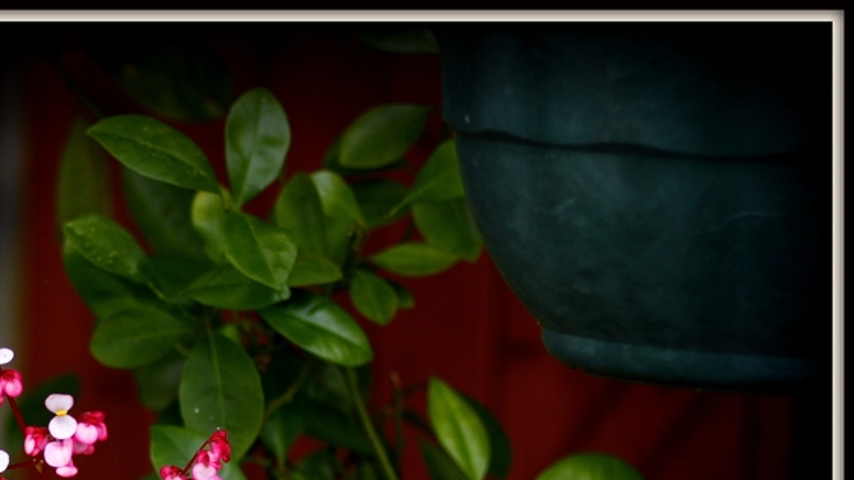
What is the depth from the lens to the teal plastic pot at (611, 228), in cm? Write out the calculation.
Edge pixels: (464, 191), (829, 191)
Real size parallel to the image plane ~ 14.9 cm
Apparent size = 829 - 464 = 365 px
Focal length ~ 4510 px
Depth = focal length * real size / apparent size = 4510 * 14.9 / 365 = 184.1 cm
